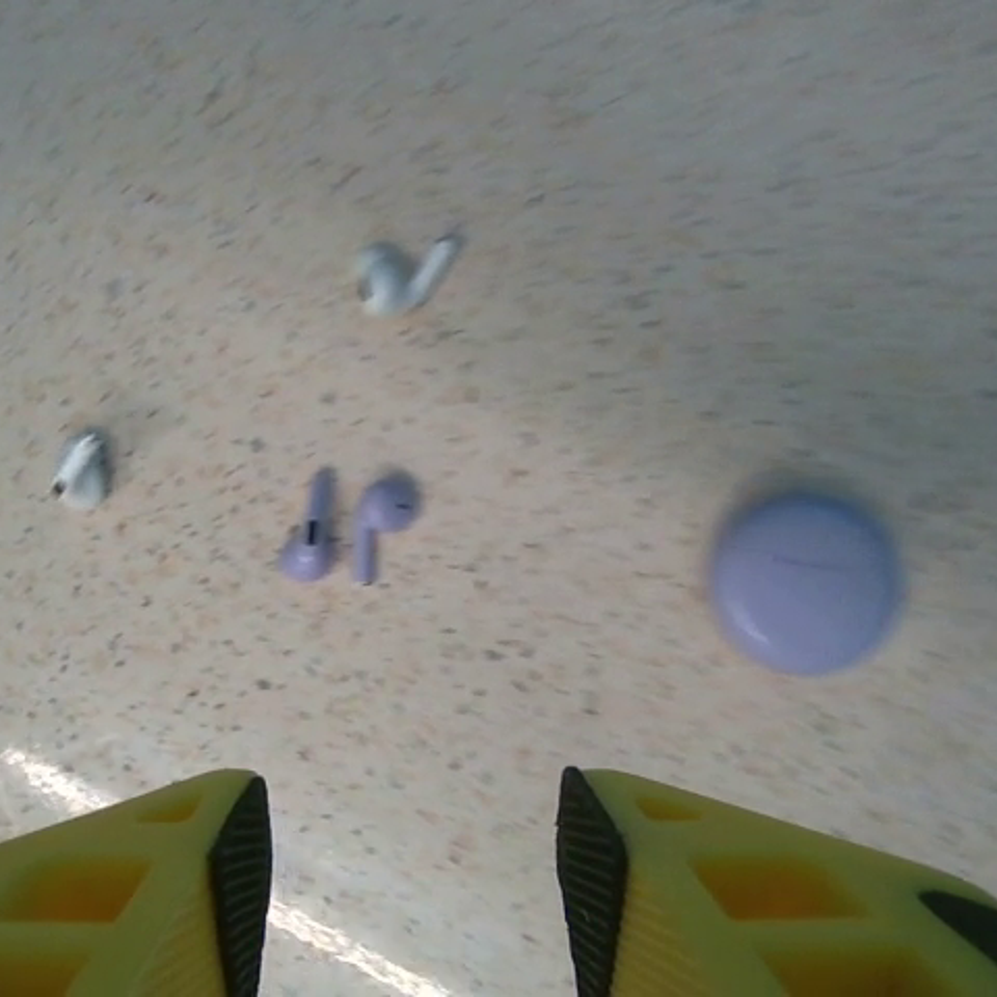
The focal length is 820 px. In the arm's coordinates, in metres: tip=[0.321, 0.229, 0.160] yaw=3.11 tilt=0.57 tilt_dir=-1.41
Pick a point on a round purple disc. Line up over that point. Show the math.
Round purple disc: pixel (806, 572)
Where the gripper would land: (475, 675)
Gap right in the image ≈ 0.088 m
Gap up in the image ≈ 0.029 m
Image right, in the arm's axes = (cos(yaw), sin(yaw)) = (cos(3.11), sin(3.11)) = (-1.000, 0.032)
Image up, in the arm's axes = (-sin(yaw), cos(yaw)) = (-0.032, -1.000)
Move = gap right × image right + gap up × image up = 0.088 × (-1.000, 0.032) + 0.029 × (-0.032, -1.000) = (-0.089, -0.026) m
Goal = tip + move = (0.321, 0.229) + (-0.089, -0.026) = (0.232, 0.203) m
Distance to move = √((-0.089)² + (-0.026)²) = 0.093 m
Lined up before the move (within 0.02 m)? 0.093 ≥ 0.02, so no
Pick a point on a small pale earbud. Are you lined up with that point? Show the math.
Small pale earbud: pixel (82, 482)
Where the gripper would land: (475, 675)
Gap right in the image ≈ -0.118 m
Gap up in the image ≈ 0.058 m
Image right, in the arm's axes = (cos(yaw), sin(yaw)) = (cos(3.11), sin(3.11)) = (-1.000, 0.032)
Image up, in the arm's axes = (-sin(yaw), cos(yaw)) = (-0.032, -1.000)
Move = gap right × image right + gap up × image up = -0.118 × (-1.000, 0.032) + 0.058 × (-0.032, -1.000) = (0.116, -0.062) m
Goal = tip + move = (0.321, 0.229) + (0.116, -0.062) = (0.437, 0.167) m
Distance to move = √(0.116² + (-0.062)²) = 0.132 m
Lined up (within 0.02 m)? 0.132 ≥ 0.02, so no
